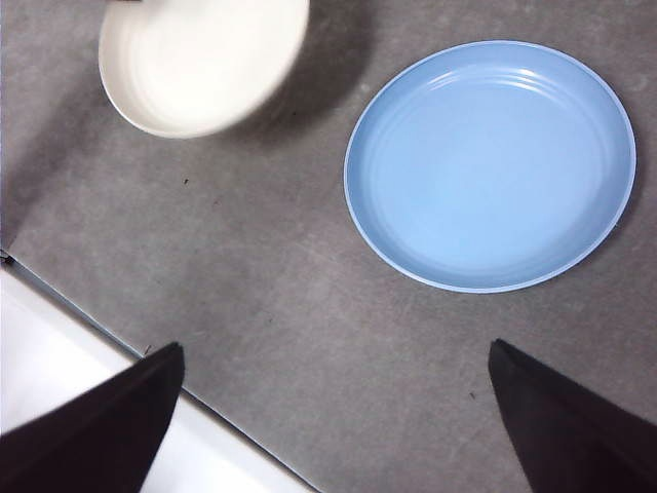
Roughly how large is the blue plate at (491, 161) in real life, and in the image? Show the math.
Physical size ≈ 20.0 cm
Edges: (345, 166), (634, 166)
Size in pixels = 634 - 345 = 289 px
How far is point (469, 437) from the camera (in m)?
0.305
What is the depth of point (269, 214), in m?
0.403
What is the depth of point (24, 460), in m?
0.071
